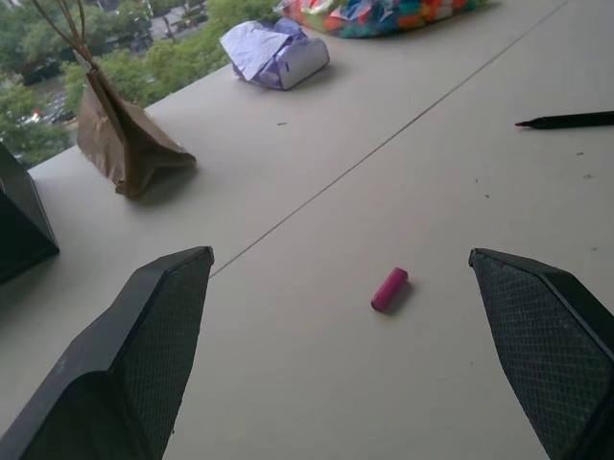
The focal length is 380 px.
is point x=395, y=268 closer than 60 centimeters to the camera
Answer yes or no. yes
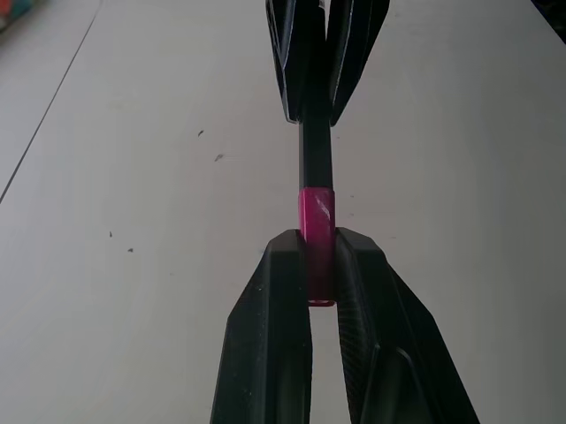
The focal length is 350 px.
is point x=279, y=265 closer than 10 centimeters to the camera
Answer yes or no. yes
